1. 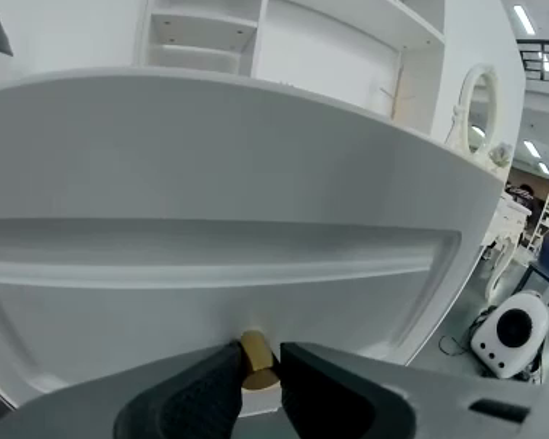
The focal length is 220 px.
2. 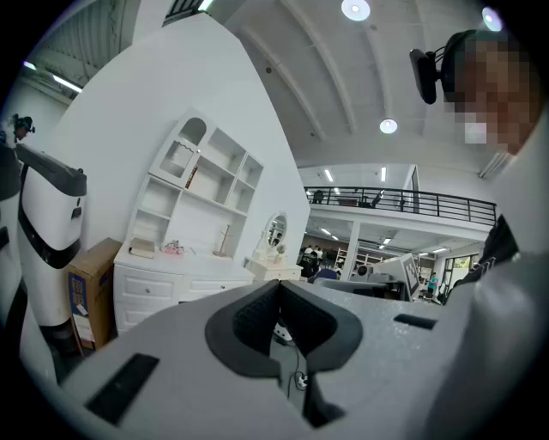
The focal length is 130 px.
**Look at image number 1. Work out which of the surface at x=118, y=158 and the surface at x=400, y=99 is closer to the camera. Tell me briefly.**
Should be the surface at x=118, y=158.

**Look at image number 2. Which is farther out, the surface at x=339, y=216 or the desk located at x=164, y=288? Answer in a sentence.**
The farther one is the surface at x=339, y=216.

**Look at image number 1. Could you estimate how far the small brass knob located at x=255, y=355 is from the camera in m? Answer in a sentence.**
That's 0.093 metres.

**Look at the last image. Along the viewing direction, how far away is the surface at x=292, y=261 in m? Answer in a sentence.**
That's 2.741 metres.

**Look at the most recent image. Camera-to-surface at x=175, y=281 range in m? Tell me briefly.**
Roughly 0.596 metres from the viewpoint.

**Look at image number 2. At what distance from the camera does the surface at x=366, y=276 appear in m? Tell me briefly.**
About 0.178 metres from the camera.

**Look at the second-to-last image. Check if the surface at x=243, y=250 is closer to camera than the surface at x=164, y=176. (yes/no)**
No.

